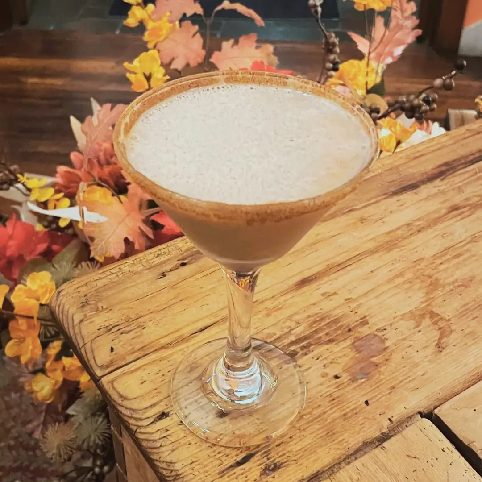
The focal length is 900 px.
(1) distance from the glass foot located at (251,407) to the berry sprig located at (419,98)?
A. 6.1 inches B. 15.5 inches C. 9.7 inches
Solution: C. 9.7 inches
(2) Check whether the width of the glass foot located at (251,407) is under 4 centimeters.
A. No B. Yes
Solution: A. No
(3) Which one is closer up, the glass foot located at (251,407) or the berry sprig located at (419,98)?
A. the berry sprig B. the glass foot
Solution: B. the glass foot
